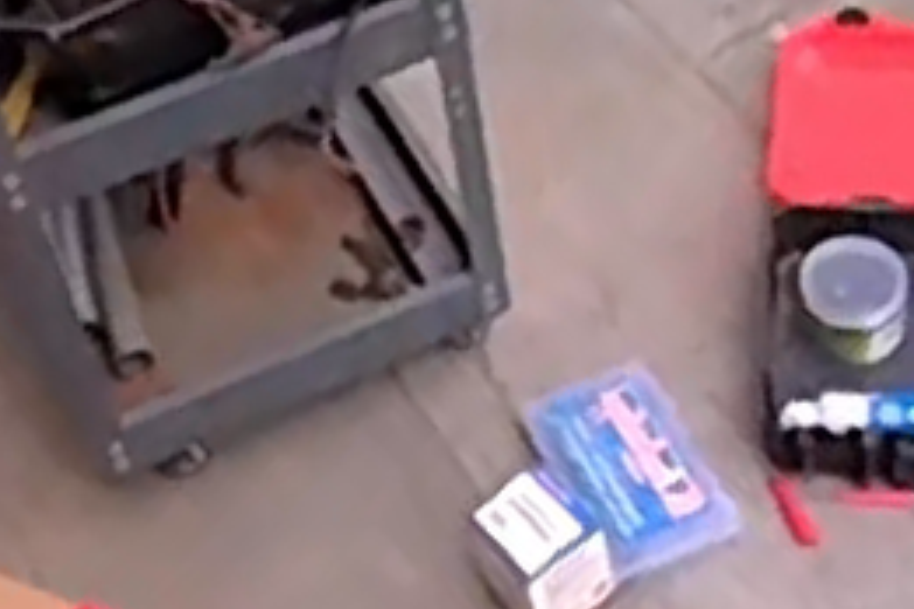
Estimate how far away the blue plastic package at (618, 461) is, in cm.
160.3
